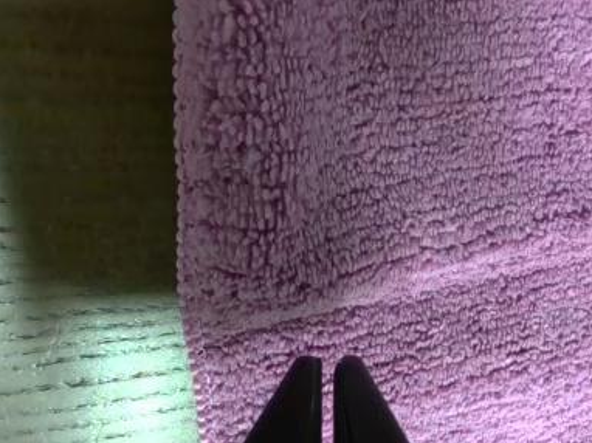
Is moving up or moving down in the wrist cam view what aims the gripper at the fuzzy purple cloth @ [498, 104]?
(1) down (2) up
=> (2) up
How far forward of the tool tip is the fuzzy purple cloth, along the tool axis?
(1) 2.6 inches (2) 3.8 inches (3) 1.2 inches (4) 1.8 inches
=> (3) 1.2 inches
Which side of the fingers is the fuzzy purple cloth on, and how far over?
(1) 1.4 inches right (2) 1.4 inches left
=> (1) 1.4 inches right
